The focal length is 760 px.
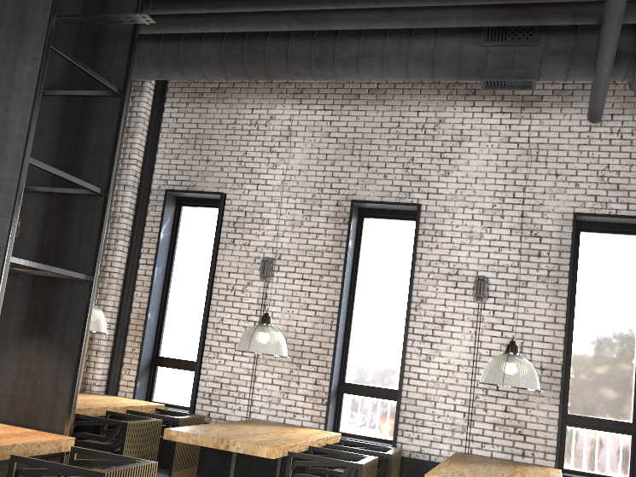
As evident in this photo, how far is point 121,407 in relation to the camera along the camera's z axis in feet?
25.5

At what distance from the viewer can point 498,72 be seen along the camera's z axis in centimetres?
702

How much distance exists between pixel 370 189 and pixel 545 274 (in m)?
2.13

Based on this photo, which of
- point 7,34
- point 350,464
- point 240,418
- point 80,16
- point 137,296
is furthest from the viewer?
point 137,296

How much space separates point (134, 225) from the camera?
31.0 feet

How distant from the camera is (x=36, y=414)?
17.4 feet

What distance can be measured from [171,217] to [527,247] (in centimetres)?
435

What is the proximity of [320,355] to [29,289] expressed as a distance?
3.86 metres

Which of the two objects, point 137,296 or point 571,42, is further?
point 137,296

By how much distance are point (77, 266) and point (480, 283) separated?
173 inches

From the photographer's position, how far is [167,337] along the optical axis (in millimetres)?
9474

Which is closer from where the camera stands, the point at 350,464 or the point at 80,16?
the point at 80,16

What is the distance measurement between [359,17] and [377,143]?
228cm

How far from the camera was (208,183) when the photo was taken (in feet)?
30.8

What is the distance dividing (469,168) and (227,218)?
2933 millimetres

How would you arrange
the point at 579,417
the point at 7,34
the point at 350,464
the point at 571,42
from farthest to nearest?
1. the point at 579,417
2. the point at 571,42
3. the point at 350,464
4. the point at 7,34

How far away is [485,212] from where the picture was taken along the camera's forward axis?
8.35 m

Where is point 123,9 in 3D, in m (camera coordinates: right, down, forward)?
(-1.49, -1.75, 5.74)

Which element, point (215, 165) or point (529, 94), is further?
point (215, 165)

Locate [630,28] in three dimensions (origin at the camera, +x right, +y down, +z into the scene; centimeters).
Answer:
(267, -180, 660)

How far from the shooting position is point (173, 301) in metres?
9.54

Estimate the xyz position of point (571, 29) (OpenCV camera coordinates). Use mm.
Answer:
(2223, -1836, 6737)

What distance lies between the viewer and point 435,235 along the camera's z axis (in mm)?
8462
